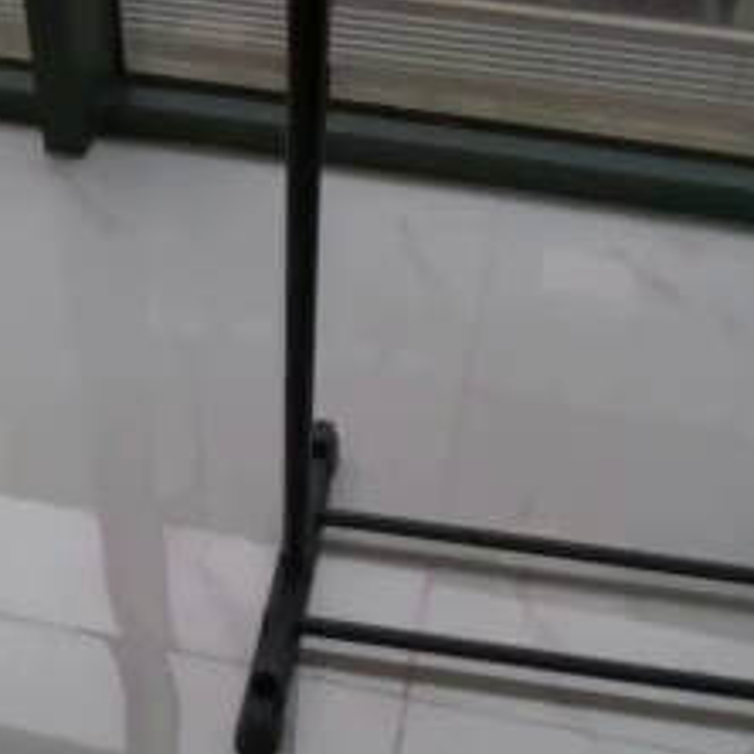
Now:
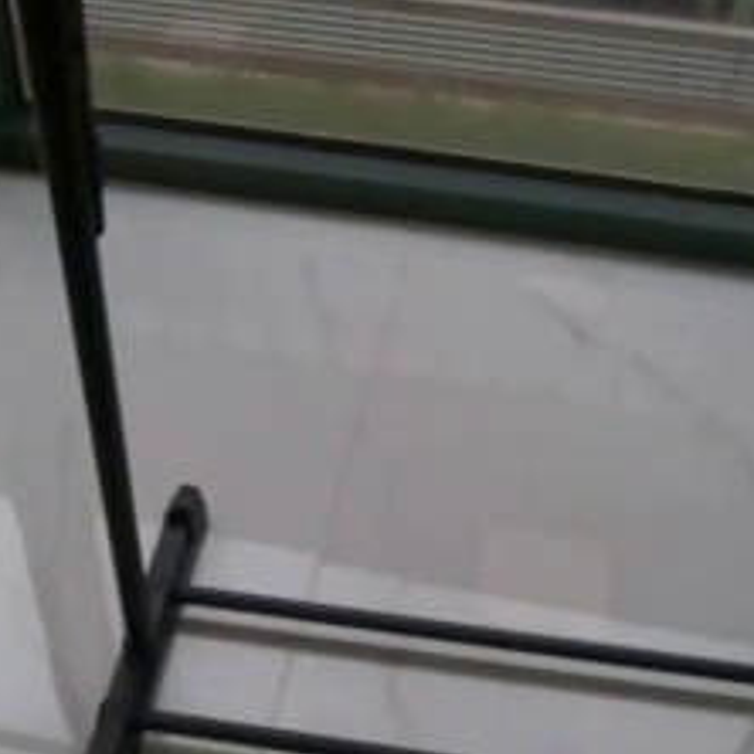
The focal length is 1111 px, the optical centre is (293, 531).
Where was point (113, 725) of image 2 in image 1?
[279, 629]
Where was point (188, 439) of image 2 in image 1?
hidden
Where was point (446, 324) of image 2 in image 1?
[540, 282]
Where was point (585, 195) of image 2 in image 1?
[665, 165]
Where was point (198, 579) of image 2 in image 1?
[338, 503]
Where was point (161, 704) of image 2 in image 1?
[317, 612]
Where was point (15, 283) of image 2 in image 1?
[130, 241]
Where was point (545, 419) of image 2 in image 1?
[640, 367]
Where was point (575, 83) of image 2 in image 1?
[659, 58]
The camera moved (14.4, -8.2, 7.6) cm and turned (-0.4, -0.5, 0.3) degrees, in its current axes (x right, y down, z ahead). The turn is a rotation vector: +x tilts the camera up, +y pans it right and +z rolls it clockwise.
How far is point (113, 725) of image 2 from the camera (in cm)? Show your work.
Match in image 1: (279, 629)
Lens distortion: small
Corrected for the turn = (279, 629) rotated by (0.4, 0.5, -0.3) degrees = (289, 621)
Parallax in x = 289 - 113 = 176 px
Pixels from centre = 289 - 293 = -4 px
Depth = (focal length · move right - pixels from centre · move ahead) / parallax = (1111 · 14.4 - (-4) · 7.6) / 176 = (15998.4 - (-30.4)) / 176 = 16028.8 / 176 = 91.1 cm
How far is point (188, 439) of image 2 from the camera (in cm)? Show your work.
Match in image 1: hidden, so can't triangulate
Depth by eye ≈ 121.1 cm
